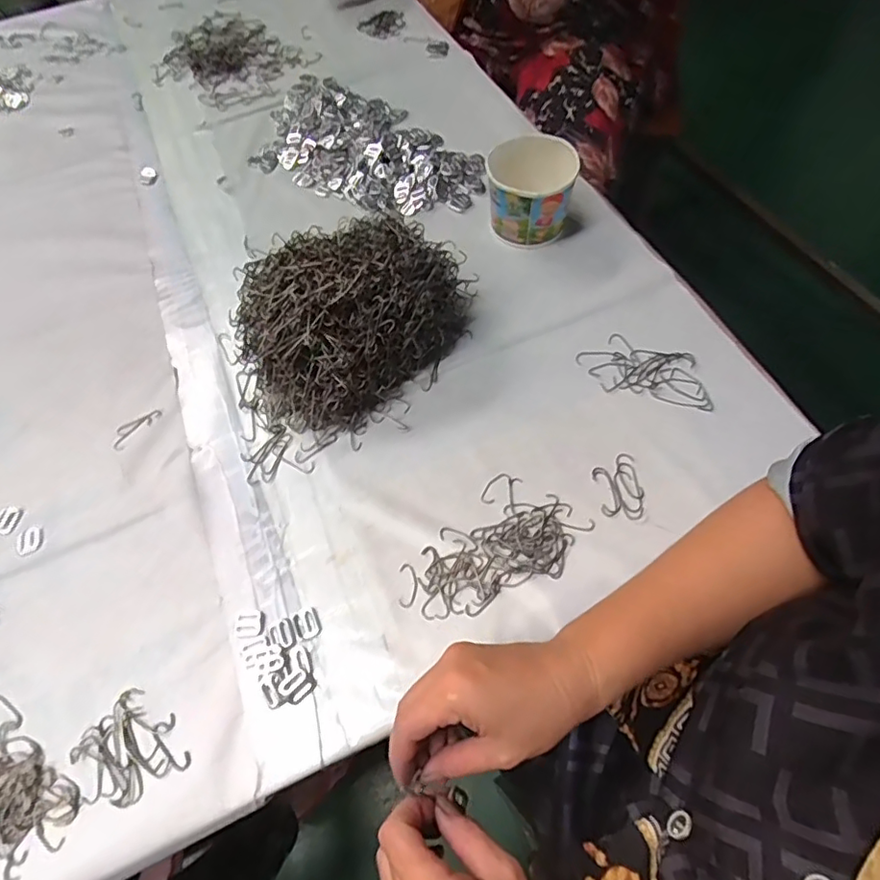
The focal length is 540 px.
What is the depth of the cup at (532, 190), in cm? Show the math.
Endpoints: (534, 133), (534, 246)
Real span ≈ 11.8 cm
Apparent span = 246 - 133 = 113 px
Depth = focal length · real span / apparent span = 540 · 11.8 / 113 = 56.4 cm
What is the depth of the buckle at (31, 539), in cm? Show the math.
Endpoints: (30, 526), (30, 555)
Real span ≈ 2.4 cm
Apparent span = 555 - 526 = 29 px
Depth = focal length · real span / apparent span = 540 · 2.4 / 29 = 44.7 cm
